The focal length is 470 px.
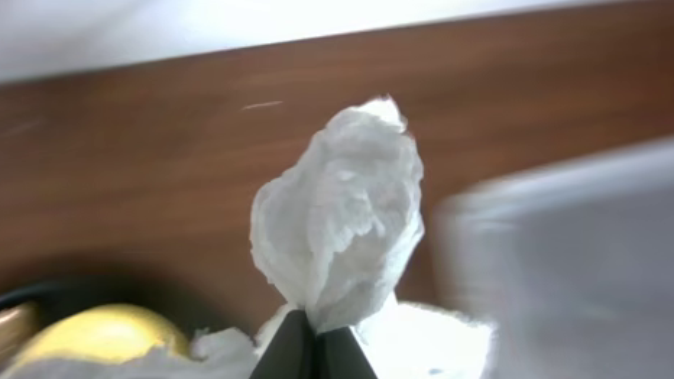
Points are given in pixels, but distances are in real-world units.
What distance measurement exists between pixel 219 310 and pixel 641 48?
0.396 meters

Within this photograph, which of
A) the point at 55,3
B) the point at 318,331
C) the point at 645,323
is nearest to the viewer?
the point at 318,331

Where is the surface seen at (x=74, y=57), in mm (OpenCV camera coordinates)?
(-216, -109, 368)

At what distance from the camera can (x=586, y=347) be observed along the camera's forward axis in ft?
1.128

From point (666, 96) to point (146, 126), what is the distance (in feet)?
1.374

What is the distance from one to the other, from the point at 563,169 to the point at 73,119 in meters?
0.398

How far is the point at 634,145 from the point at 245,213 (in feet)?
1.005

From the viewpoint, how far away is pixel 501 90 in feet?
1.251

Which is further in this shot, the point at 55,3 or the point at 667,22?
the point at 667,22

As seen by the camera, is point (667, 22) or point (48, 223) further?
point (667, 22)

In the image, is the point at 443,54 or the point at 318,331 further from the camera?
the point at 443,54

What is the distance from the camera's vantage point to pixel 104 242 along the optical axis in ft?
1.183

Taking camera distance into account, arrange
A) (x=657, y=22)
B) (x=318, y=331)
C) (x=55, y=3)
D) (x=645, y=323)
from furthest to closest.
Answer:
(x=657, y=22)
(x=645, y=323)
(x=55, y=3)
(x=318, y=331)

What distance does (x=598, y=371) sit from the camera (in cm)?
34.1

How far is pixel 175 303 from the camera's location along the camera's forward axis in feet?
1.157

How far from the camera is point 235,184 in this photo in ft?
1.210

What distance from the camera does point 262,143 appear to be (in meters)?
0.374

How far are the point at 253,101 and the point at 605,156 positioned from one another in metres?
0.279

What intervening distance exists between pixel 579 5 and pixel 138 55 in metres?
0.371

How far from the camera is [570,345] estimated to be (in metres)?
0.344

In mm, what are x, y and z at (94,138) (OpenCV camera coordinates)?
(-201, -42, 376)

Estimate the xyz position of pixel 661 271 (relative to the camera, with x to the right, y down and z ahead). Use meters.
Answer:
(0.234, 0.059, 0.353)

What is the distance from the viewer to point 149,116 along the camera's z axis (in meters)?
0.379
